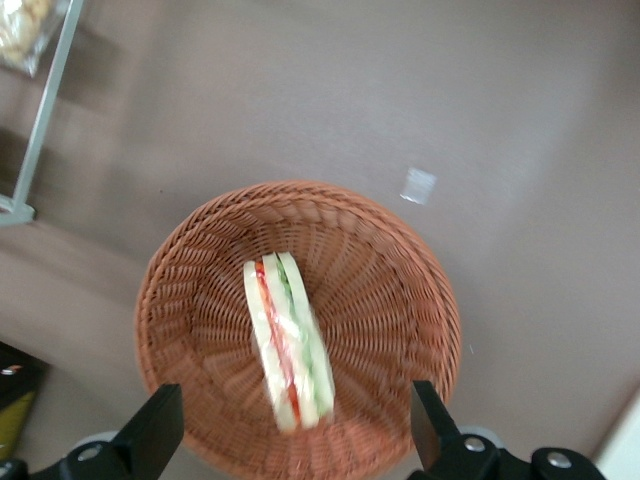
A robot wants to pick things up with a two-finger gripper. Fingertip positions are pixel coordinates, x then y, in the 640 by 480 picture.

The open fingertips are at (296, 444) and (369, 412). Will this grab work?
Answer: No

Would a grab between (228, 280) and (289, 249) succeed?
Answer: No

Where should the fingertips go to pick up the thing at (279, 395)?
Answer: [[256, 388], [344, 357]]

